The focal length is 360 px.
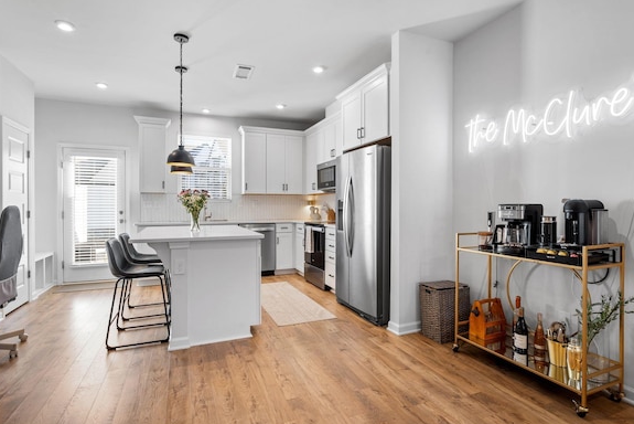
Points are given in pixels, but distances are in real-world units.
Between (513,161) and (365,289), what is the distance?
1818mm

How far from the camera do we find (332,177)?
5233 millimetres

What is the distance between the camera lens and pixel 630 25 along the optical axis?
2.15 meters

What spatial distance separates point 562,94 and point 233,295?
9.94 feet

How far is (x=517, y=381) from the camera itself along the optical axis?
2415 mm

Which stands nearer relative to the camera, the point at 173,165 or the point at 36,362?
the point at 36,362

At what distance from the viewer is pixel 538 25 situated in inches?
107

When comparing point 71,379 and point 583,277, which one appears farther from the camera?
point 71,379

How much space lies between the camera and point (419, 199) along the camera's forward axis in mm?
3391

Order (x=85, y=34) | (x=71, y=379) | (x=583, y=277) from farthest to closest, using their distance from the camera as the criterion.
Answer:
(x=85, y=34) > (x=71, y=379) > (x=583, y=277)

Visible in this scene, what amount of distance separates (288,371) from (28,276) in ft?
12.7

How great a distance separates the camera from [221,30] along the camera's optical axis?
10.8ft

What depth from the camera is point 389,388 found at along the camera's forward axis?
7.70 ft

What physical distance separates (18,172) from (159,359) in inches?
124

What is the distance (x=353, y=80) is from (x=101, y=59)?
2905mm

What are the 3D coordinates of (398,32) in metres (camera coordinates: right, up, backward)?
(0.75, 1.64, -3.29)

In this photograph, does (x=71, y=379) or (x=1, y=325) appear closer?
(x=71, y=379)

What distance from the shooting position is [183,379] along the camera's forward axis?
2.47 m

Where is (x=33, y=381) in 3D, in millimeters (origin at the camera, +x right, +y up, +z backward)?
(-1927, -1152, -2457)

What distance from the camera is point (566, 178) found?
2521 millimetres

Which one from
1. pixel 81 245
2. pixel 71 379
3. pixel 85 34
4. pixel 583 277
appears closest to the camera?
pixel 583 277

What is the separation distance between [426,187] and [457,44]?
144cm

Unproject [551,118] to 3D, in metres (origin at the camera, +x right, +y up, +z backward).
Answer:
(1.72, 0.68, -2.62)
